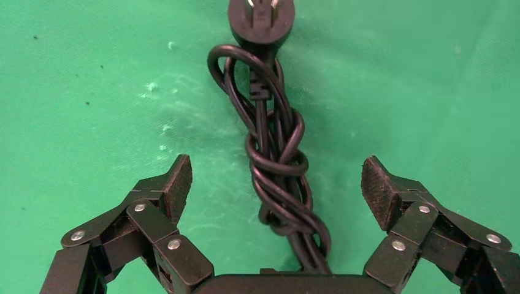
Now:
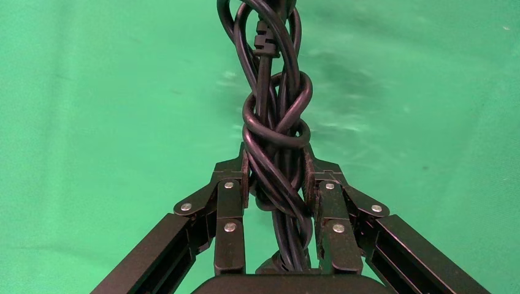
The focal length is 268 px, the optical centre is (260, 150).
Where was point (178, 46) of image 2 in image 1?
[91, 49]
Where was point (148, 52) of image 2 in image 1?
[53, 54]
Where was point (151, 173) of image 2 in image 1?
[61, 197]
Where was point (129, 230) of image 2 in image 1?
[34, 264]
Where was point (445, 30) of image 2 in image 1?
[395, 48]
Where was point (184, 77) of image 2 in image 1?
[99, 86]
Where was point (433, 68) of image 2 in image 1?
[383, 89]
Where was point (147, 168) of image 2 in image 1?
[55, 192]
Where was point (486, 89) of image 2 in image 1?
[438, 115]
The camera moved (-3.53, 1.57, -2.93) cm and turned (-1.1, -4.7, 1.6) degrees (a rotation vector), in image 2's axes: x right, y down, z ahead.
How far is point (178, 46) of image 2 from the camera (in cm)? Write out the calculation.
Match in image 1: (91, 49)
Lens distortion: small
Corrected for the turn = (91, 49) rotated by (1.1, 4.7, -1.6) degrees = (117, 52)
Disparity in x = 117 − 178 = -61 px
Pixels from centre = 117 − 260 = -143 px
Depth = (focal length × move right − pixels from centre × move ahead) ÷ disparity = (268 × (-3.53) − (-143) × (-2.93)) ÷ (-61) = (-946.04 − 418.99) ÷ (-61) = -1365.03 ÷ (-61) = 22.4 cm
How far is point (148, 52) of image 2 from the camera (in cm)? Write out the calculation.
Match in image 1: (53, 54)
Lens distortion: small
Corrected for the turn = (53, 54) rotated by (1.1, 4.7, -1.6) degrees = (82, 59)
Disparity in x = 82 − 148 = -66 px
Pixels from centre = 82 − 260 = -178 px
Depth = (focal length × move right − pixels from centre × move ahead) ÷ disparity = (268 × (-3.53) − (-178) × (-2.93)) ÷ (-66) = (-946.04 − 521.54) ÷ (-66) = -1467.58 ÷ (-66) = 22.2 cm
